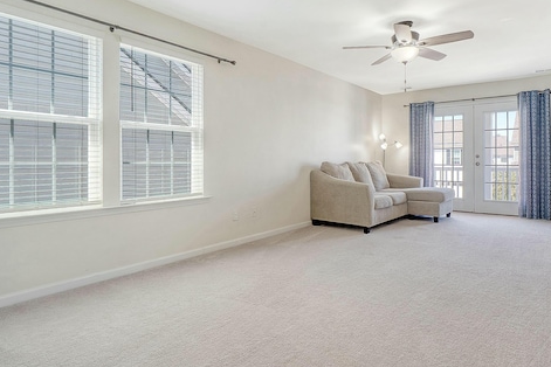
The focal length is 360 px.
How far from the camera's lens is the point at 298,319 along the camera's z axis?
2378 millimetres

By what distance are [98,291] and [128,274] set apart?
420 millimetres

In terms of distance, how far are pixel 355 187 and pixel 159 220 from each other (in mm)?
2635

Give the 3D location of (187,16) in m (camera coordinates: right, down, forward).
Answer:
(-0.88, -1.71, 3.71)

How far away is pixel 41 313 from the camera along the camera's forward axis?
104 inches

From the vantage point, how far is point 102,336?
228 centimetres

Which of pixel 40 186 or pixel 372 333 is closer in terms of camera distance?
pixel 372 333

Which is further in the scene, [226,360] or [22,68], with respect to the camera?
[22,68]

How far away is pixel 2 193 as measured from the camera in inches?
112

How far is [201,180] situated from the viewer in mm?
4110

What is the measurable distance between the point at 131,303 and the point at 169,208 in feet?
3.86

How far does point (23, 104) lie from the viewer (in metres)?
2.88

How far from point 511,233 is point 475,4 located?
3.23 meters

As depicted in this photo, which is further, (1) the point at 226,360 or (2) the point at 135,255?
(2) the point at 135,255

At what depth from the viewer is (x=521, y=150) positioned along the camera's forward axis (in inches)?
237

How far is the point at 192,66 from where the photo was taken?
4001 millimetres

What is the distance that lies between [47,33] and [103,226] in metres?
1.61

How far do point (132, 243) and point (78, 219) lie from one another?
54 centimetres

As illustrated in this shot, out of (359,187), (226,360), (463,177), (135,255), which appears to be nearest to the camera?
(226,360)

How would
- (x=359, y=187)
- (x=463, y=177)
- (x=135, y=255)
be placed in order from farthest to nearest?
1. (x=463, y=177)
2. (x=359, y=187)
3. (x=135, y=255)

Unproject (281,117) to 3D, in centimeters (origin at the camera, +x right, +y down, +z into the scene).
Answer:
(10, -94, 509)

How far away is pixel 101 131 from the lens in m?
3.25

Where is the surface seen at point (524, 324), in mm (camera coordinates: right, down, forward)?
(1543, 870, 2160)
